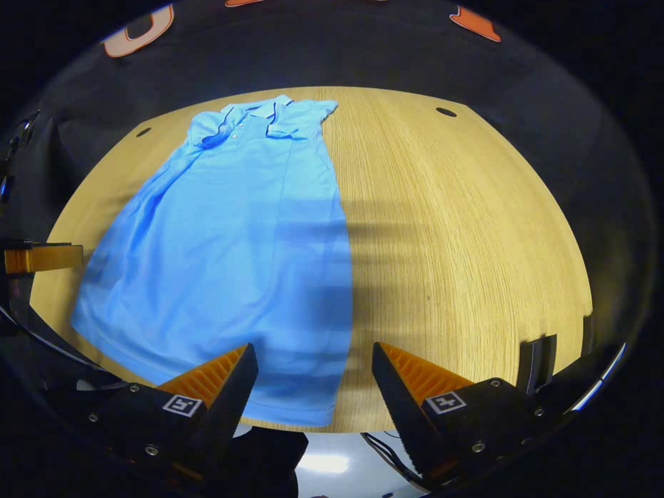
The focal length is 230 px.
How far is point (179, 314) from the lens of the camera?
150mm

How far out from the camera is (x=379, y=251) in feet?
0.628

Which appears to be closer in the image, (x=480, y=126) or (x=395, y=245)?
(x=395, y=245)

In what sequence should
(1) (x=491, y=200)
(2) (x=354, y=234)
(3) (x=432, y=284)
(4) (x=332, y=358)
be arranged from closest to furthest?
(4) (x=332, y=358) < (3) (x=432, y=284) < (2) (x=354, y=234) < (1) (x=491, y=200)

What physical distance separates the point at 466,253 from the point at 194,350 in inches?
9.95

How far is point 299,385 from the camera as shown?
12.9cm

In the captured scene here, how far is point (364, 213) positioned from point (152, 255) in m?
0.218

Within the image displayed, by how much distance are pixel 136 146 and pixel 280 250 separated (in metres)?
0.553

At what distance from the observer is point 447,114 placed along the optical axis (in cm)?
38.8

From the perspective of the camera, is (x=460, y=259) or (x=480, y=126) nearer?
(x=460, y=259)

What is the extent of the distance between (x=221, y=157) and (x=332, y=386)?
0.325 m

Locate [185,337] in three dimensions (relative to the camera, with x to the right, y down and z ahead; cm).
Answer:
(-11.4, 8.0, 13.9)

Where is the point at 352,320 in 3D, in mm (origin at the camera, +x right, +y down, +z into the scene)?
(16, 59, 160)

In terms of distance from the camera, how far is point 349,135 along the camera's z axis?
0.298 metres

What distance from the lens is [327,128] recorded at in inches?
12.31

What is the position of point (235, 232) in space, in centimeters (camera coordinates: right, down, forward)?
(-8.9, -1.7, 19.6)

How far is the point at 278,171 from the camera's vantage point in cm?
24.5

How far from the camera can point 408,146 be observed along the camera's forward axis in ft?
0.941

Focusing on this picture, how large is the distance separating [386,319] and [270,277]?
0.315 feet

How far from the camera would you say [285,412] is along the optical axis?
116 mm

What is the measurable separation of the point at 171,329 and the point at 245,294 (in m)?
0.076

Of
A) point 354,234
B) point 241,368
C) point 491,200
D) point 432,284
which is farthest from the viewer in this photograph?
point 491,200
